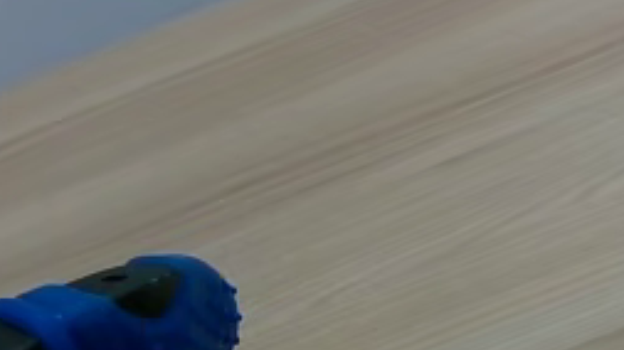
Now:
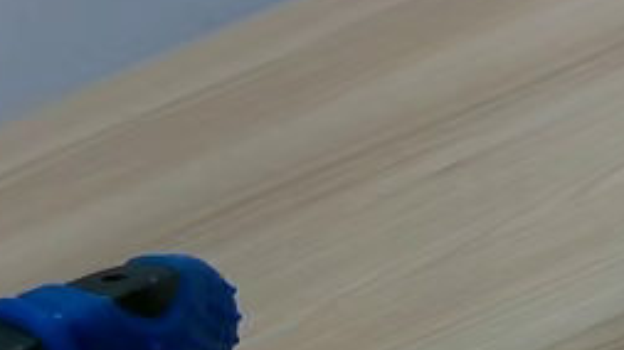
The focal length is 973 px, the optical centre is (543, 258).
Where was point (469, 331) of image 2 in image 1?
[462, 339]
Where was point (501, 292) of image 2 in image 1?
[497, 298]
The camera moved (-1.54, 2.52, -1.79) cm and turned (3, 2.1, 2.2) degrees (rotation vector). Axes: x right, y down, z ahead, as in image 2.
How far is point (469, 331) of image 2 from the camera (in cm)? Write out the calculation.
Same point in image 1: (462, 339)
Lens distortion: small
With the camera's turn undone = (462, 339) rotated by (-3, -2.1, -2.2) degrees = (430, 395)
Parallax in y = 395 - 331 = 64 px
Pixels from centre = 395 - 258 = 137 px
Depth = (focal length * move down - pixels from centre * move ahead) / parallax = (973 * 2.52 - 137 * (-1.79)) / 64 = (2451.96 - (-245.23)) / 64 = 2697.19 / 64 = 42.1 cm
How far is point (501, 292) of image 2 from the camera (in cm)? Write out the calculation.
Same point in image 1: (497, 298)
Lens distortion: small
With the camera's turn undone = (497, 298) rotated by (-3, -2.1, -2.2) degrees = (464, 352)
Parallax in y = 352 - 292 = 60 px
Pixels from centre = 352 - 258 = 94 px
Depth = (focal length * move down - pixels from centre * move ahead) / parallax = (973 * 2.52 - 94 * (-1.79)) / 60 = (2451.96 - (-168.26)) / 60 = 2620.22 / 60 = 43.7 cm
